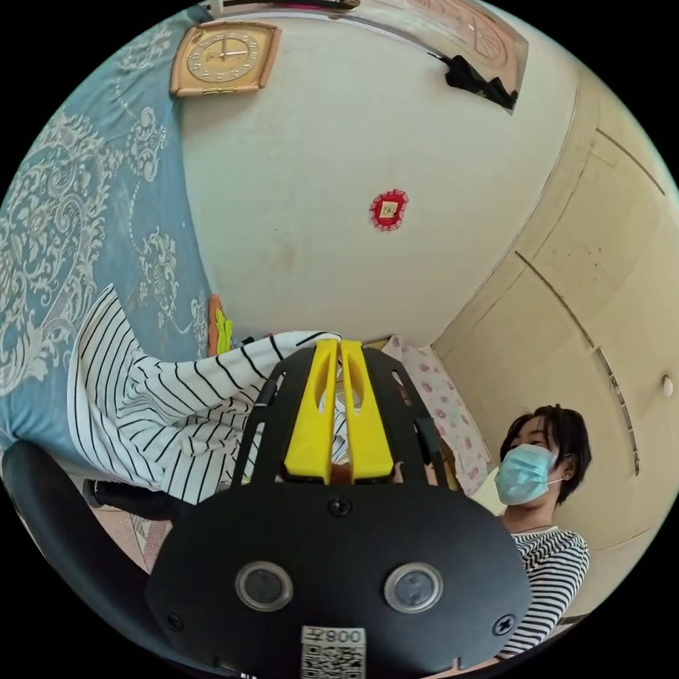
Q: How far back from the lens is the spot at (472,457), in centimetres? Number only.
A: 182.4
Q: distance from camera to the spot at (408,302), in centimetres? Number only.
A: 217.8
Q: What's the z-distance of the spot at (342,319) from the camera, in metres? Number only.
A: 2.041
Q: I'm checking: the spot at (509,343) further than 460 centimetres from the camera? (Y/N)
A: N.
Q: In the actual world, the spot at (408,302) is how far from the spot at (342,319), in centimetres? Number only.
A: 77.1
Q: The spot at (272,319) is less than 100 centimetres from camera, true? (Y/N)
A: N.
